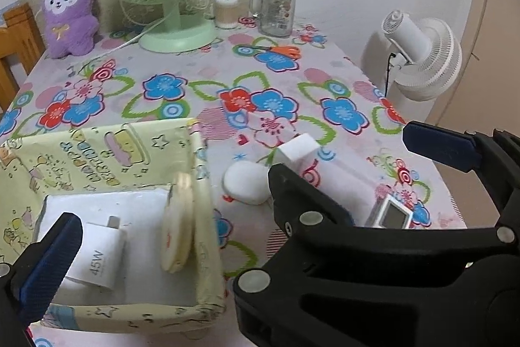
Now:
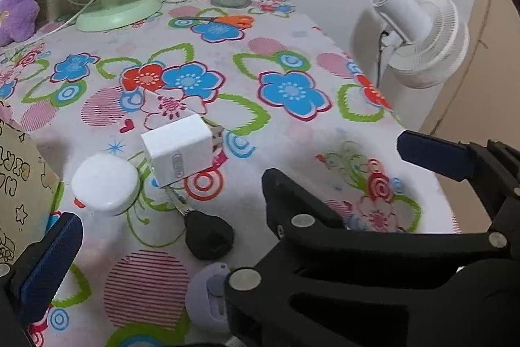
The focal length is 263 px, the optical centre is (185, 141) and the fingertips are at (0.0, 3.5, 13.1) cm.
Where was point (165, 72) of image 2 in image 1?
[252, 97]
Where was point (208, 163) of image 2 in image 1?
[310, 164]
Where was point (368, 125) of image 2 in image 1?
[393, 136]
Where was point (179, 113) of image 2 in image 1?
[279, 130]
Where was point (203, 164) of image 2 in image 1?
[309, 165]
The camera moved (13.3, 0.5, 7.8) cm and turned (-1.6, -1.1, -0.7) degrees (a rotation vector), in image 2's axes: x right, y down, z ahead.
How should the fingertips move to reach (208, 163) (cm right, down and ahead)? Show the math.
Match in image 1: (310, 164)
Lens distortion: too large to triangulate
Depth ≈ 19.8 cm
Right of the camera = (x − centre x) × depth ÷ focal length = (208 − 185) × 19.8 ÷ 263 = 1.7 cm
Down from the camera = (y − centre y) × depth ÷ focal length = (163 − 141) × 19.8 ÷ 263 = 1.7 cm
Offset = (right, down, depth) − fingertips = (1.7, 1.7, 19.8) − (0.0, 3.5, 13.1) = (1.7, -1.8, 6.7) cm
Between the fingers? no
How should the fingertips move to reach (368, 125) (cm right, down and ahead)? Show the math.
Match in image 1: (393, 136)
Lens distortion: too large to triangulate
Depth ≈ 21.8 cm
Right of the camera ≈ 18.4 cm
Down from the camera ≈ -1.6 cm
Offset = (right, down, depth) − fingertips = (18.4, -1.6, 21.8) − (0.0, 3.5, 13.1) = (18.4, -5.1, 8.7) cm
Between the fingers? no
